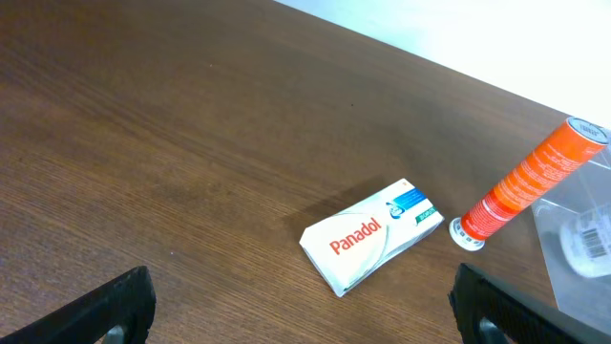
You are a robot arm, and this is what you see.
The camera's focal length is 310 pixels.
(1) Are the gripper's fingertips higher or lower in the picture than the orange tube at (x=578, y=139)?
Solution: The gripper's fingertips are lower in the picture.
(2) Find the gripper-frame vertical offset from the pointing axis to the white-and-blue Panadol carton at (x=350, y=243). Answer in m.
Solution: You'd move 0.076m down.
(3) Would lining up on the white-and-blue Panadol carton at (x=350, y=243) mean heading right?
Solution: Yes.
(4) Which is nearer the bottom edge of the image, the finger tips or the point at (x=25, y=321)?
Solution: The point at (x=25, y=321) is nearer the bottom of the image than the finger tips.
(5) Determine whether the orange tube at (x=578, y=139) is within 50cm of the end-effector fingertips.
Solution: Yes.
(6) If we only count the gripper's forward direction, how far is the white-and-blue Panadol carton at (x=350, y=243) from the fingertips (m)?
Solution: 0.113m in the pointing direction.
